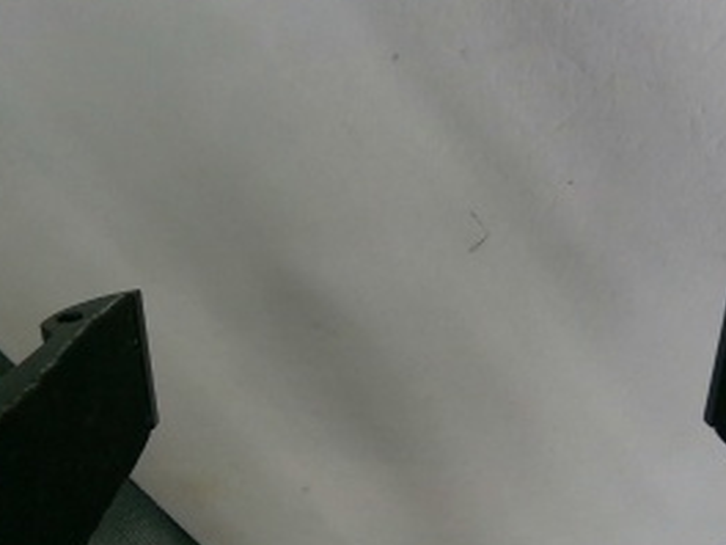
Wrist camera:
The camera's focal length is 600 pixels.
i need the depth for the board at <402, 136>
12.2 cm
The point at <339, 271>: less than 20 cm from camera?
yes
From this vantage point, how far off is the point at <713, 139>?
12.5 cm
